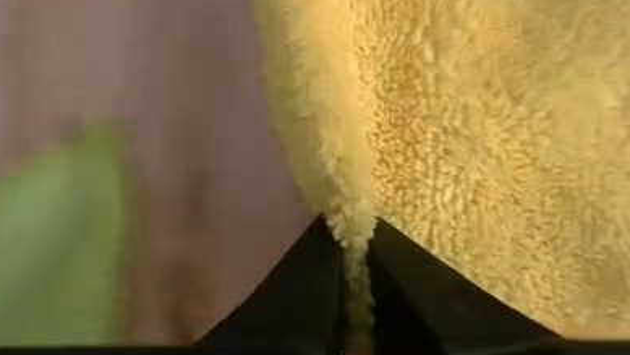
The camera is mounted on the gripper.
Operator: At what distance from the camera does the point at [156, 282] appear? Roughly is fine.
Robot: 125mm
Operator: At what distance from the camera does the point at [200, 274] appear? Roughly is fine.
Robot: 125mm
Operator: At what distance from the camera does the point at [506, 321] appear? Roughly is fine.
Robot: 65mm
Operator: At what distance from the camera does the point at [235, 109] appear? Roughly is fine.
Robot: 130mm
